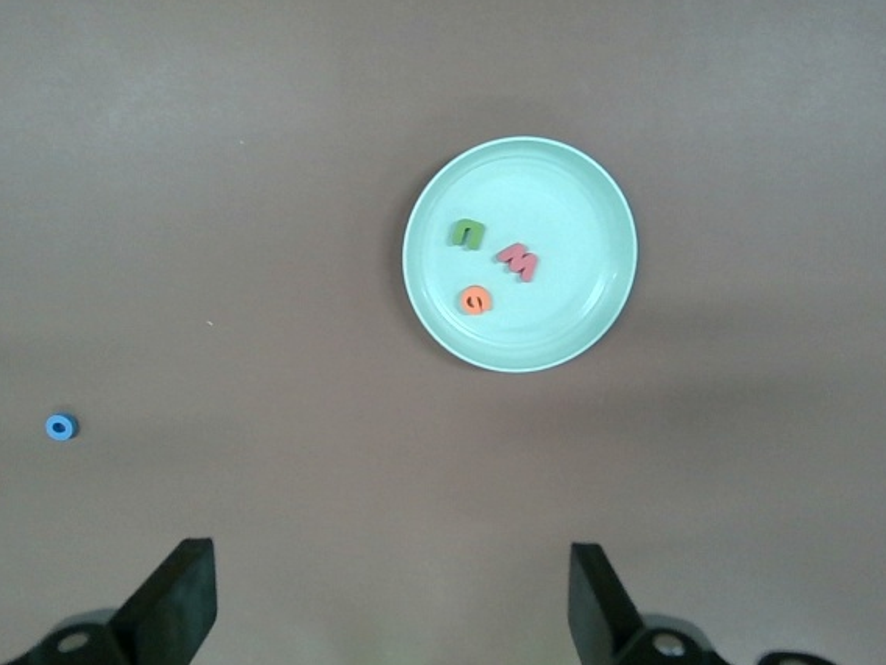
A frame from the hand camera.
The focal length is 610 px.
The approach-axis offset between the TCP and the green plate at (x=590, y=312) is 37 cm.
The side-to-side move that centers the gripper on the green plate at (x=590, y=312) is 15 cm right.
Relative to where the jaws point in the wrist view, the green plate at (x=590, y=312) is 4 cm up.
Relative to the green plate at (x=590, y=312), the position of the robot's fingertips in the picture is lower.
